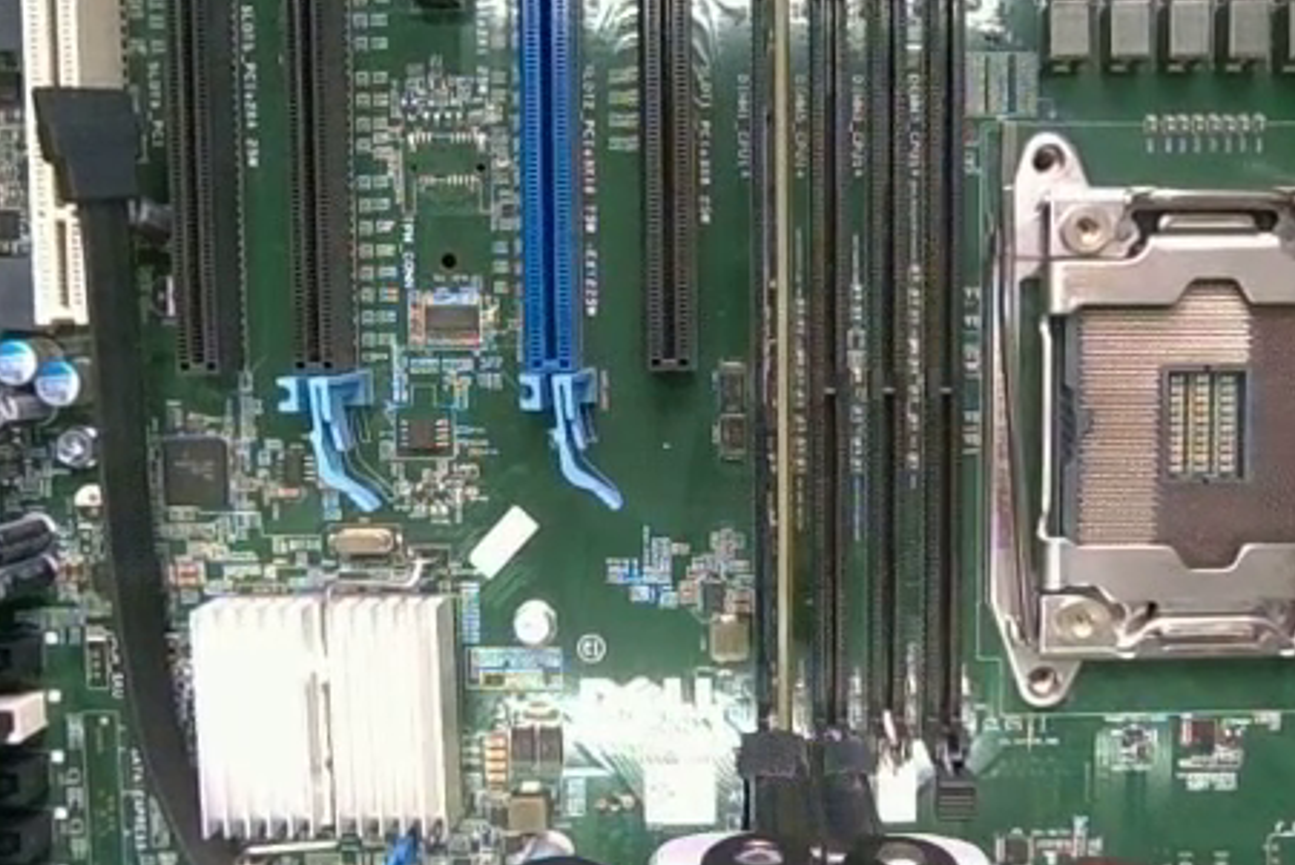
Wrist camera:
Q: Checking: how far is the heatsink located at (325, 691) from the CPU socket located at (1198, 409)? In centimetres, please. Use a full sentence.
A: The actual distance between the heatsink located at (325, 691) and the CPU socket located at (1198, 409) is close to 16.3cm.
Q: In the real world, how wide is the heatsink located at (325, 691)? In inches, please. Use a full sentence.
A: Edge to edge, the heatsink located at (325, 691) spans 1.8in.
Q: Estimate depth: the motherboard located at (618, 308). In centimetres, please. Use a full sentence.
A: The depth of the motherboard located at (618, 308) is 20.4cm.
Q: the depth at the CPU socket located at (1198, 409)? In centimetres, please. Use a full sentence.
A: The CPU socket located at (1198, 409) sits 20.3cm from the camera.
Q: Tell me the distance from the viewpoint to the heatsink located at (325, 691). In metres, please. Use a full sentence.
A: Relative to the camera, the heatsink located at (325, 691) sits at a depth of 0.199m.
